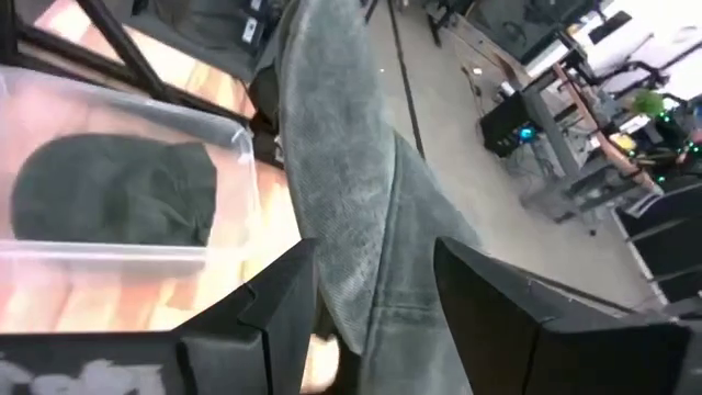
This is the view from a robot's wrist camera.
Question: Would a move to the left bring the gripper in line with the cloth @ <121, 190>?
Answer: yes

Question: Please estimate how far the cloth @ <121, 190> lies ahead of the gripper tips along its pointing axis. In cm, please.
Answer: 26.1 centimetres

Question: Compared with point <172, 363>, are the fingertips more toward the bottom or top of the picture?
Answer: top

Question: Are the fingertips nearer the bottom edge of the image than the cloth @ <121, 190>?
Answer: yes

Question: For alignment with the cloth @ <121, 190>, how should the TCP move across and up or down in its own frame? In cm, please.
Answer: left: 25.6 centimetres, down: 7.3 centimetres

